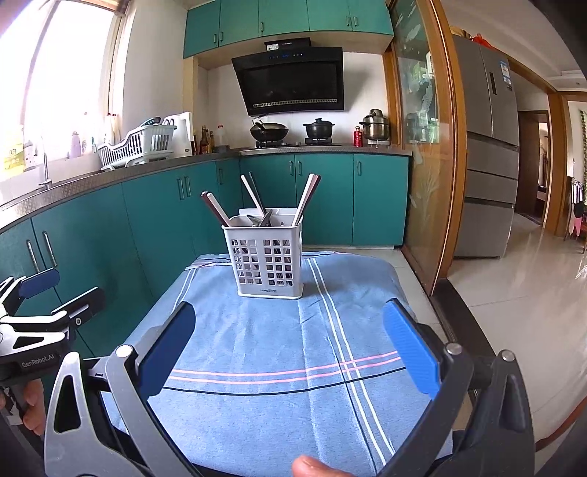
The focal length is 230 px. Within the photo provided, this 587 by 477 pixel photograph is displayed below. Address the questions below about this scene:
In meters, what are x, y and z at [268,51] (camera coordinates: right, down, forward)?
(-0.182, -1.545, 1.385)

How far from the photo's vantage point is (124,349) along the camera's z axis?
0.062 m

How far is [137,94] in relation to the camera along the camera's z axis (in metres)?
1.047

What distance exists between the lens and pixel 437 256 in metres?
1.070

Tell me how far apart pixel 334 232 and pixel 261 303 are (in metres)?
1.377

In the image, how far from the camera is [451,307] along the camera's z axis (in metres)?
1.006

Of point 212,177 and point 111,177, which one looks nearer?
point 111,177

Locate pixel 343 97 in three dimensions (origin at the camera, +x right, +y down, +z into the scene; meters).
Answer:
(0.470, -1.245, 1.680)

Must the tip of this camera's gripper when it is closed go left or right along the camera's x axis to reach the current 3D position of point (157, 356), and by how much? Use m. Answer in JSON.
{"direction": "left", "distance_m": 0.054}

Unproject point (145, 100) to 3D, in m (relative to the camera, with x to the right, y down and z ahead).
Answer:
(-1.041, -0.985, 1.136)

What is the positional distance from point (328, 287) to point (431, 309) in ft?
3.137

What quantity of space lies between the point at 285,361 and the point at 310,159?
4.836 ft

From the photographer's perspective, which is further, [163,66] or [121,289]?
[163,66]

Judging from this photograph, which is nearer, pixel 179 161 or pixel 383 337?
pixel 383 337

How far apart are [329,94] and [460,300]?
189.2 cm

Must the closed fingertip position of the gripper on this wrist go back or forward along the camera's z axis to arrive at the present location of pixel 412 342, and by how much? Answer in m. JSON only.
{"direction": "back", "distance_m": 0.051}

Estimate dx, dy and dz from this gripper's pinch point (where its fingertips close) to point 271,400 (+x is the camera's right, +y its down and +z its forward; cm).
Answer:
(-2.6, 17.8, 11.4)

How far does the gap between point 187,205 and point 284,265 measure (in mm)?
818

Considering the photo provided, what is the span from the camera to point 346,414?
0.700 feet

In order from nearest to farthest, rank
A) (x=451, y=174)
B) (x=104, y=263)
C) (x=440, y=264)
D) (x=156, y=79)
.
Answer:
(x=104, y=263) < (x=451, y=174) < (x=440, y=264) < (x=156, y=79)

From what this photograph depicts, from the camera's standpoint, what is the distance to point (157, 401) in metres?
0.216

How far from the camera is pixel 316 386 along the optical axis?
26.2cm

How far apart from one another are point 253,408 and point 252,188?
15.74 inches

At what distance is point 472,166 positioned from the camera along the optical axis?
47.09 inches

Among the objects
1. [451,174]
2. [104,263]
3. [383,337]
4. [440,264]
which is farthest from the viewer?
[440,264]

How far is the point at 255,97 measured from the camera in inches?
69.20

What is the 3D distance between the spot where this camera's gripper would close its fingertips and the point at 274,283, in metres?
0.325
